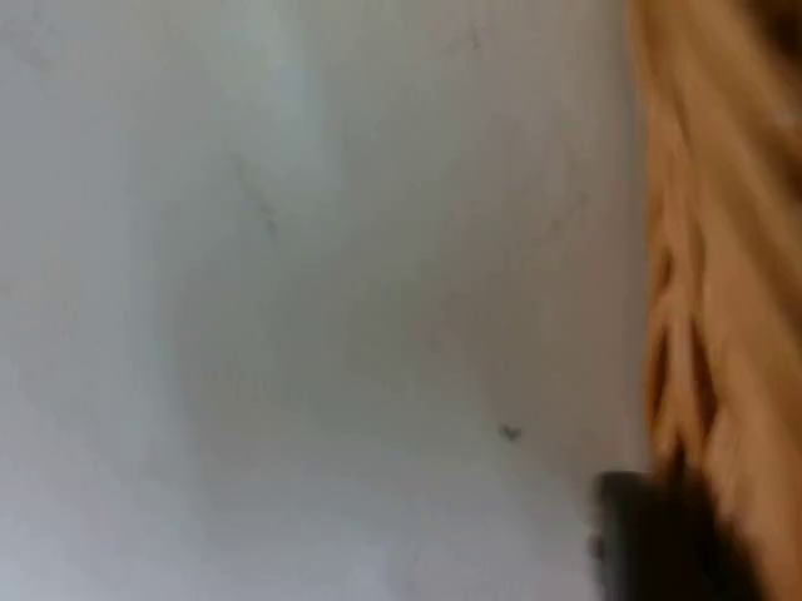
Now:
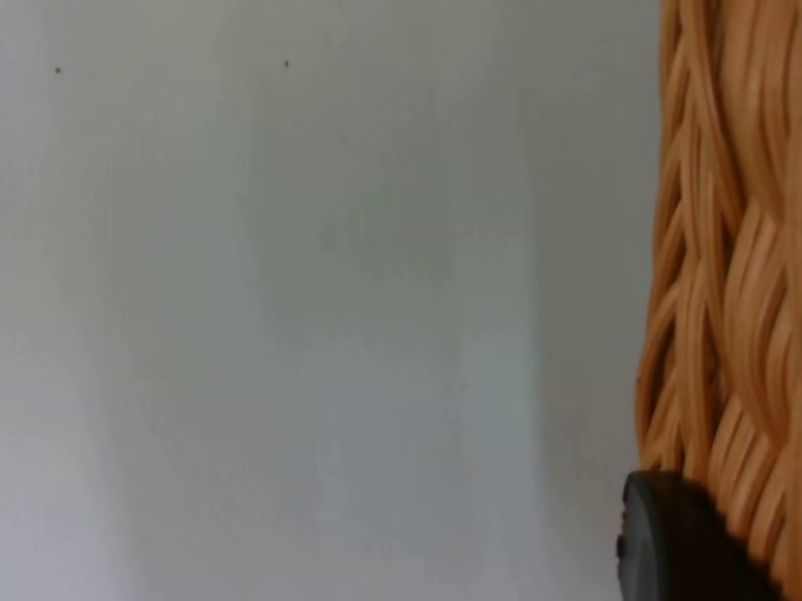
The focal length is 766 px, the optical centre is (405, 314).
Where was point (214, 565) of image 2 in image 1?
out of view
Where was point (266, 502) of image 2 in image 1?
out of view
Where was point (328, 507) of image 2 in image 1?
out of view
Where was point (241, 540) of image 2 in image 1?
out of view
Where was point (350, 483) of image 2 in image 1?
out of view
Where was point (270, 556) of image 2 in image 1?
out of view
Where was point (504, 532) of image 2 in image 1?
out of view
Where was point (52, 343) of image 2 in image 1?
out of view
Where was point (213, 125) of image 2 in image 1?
out of view
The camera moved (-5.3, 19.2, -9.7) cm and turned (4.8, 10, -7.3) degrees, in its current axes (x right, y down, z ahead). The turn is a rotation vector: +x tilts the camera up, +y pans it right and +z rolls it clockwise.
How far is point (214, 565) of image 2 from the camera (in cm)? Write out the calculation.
Same point in image 1: out of view, so can't triangulate
Depth by eye ≈ 21.0 cm
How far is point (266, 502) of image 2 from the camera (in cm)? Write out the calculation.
Same point in image 1: out of view, so can't triangulate
Depth by eye ≈ 21.4 cm
